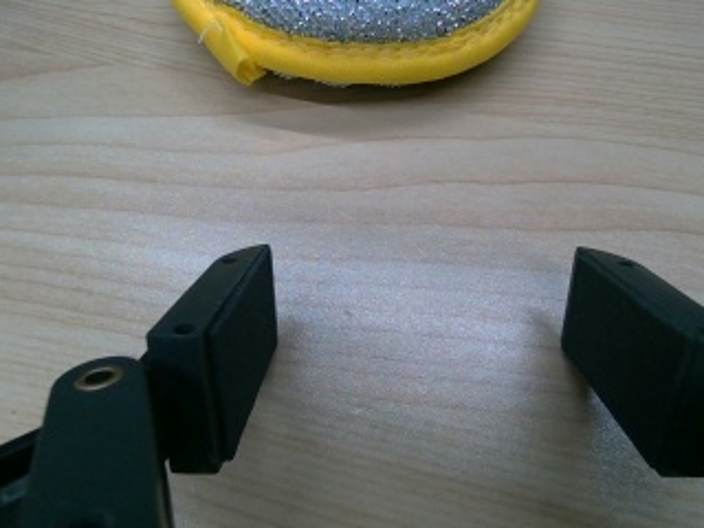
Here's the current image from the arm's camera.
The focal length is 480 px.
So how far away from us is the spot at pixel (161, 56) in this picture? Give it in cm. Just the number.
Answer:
15.4
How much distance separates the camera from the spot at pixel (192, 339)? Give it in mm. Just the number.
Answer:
63
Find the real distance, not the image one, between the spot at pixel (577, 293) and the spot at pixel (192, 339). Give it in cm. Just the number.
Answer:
6.6
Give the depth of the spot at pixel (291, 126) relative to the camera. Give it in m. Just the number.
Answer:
0.137
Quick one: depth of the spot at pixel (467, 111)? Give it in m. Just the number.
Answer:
0.138
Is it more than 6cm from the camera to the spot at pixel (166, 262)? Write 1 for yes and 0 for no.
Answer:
1
